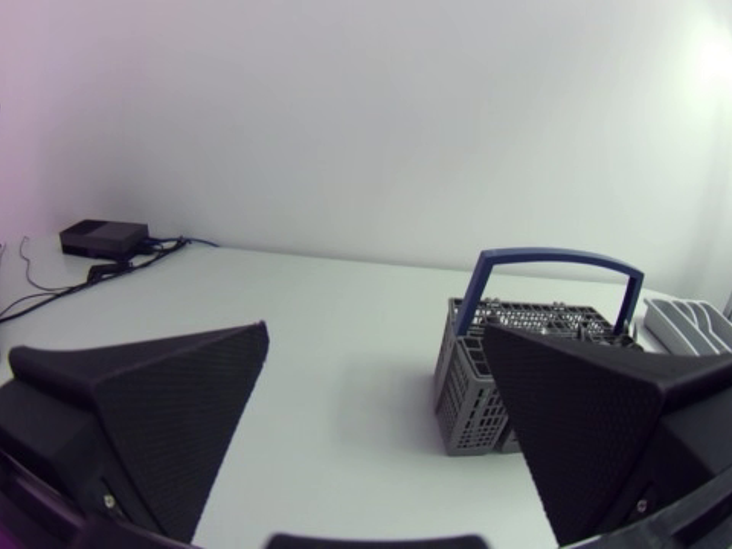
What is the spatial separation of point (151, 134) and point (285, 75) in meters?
0.364

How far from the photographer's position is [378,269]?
74.9cm

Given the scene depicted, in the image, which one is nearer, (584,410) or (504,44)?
(584,410)

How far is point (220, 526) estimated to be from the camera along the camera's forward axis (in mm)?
226

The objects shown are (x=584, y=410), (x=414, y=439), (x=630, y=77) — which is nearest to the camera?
(x=584, y=410)

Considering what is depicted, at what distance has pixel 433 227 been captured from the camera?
749mm

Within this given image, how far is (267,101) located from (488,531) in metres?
0.788

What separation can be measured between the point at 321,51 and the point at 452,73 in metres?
0.273

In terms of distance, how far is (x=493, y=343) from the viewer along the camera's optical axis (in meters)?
0.099

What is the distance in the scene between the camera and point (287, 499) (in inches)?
10.56

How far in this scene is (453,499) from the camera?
27.8cm

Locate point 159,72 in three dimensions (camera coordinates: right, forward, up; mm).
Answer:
(-490, 598, 459)

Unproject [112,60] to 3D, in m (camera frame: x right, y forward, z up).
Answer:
(-0.657, 0.570, 0.525)

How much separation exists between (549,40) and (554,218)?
1.386ft

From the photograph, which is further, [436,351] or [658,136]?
[658,136]

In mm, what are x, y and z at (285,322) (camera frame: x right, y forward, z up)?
(-127, 536, -77)

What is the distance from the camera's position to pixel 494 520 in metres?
0.251

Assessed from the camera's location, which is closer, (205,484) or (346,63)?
(205,484)

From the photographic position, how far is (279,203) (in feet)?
2.412

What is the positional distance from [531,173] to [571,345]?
0.736 metres

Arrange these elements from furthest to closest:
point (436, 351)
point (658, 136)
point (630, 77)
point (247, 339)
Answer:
point (658, 136)
point (630, 77)
point (436, 351)
point (247, 339)

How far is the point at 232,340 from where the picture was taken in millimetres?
84

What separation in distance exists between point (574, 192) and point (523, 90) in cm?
27.2
